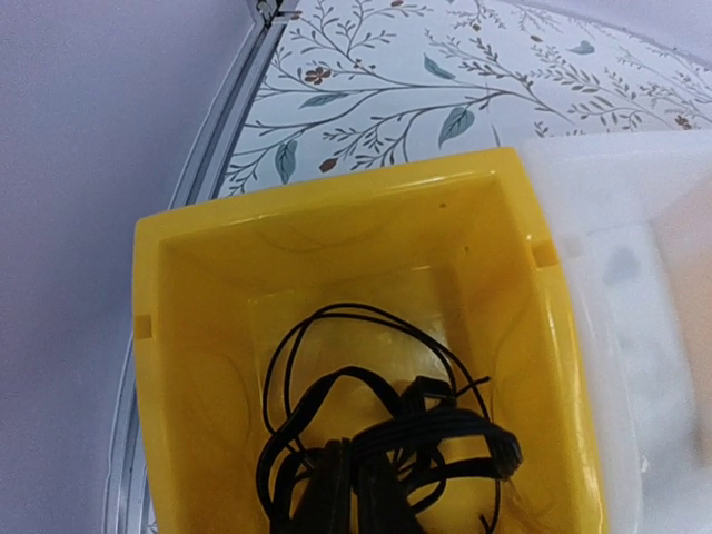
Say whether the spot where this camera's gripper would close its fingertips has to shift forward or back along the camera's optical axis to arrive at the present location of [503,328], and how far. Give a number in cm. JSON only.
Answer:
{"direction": "forward", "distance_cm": 2.2}

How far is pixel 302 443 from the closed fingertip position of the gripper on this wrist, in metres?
0.057

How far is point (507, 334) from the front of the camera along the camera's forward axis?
0.366ft

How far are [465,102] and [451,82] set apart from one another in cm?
1.7

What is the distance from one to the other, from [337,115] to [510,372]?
162 millimetres

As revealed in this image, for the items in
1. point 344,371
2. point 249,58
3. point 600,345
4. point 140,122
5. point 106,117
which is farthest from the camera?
point 249,58

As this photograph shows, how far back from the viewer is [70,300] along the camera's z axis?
6.72 inches

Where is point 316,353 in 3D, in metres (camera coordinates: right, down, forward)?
(-0.016, 0.040, 0.163)

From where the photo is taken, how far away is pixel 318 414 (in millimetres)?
155

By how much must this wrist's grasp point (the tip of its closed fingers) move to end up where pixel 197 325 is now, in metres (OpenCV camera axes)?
(-0.051, -0.031, 0.022)

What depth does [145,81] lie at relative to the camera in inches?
7.76

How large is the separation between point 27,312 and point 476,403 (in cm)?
21.8

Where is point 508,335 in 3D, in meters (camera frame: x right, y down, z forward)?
(0.049, 0.023, 0.110)

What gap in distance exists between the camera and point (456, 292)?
6.40 inches

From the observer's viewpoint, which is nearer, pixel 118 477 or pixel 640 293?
pixel 640 293

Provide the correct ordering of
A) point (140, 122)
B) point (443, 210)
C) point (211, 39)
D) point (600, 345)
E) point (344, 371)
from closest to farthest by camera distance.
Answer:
point (600, 345) < point (443, 210) < point (344, 371) < point (140, 122) < point (211, 39)

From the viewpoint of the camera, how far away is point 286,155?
0.199 m

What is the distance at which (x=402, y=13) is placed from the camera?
0.751ft

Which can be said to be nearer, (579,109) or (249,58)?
(579,109)

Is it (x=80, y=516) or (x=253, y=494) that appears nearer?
(x=253, y=494)

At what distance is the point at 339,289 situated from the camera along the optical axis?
16.9cm

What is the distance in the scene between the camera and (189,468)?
9.0 cm

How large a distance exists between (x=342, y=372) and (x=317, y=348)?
0.017 meters

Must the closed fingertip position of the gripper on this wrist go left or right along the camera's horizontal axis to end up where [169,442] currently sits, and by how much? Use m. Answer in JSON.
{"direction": "left", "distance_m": 0.049}

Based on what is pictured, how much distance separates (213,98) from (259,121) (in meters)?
0.104

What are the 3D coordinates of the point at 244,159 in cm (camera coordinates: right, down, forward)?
(-6.1, -5.7, 20.1)

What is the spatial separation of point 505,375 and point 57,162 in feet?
0.727
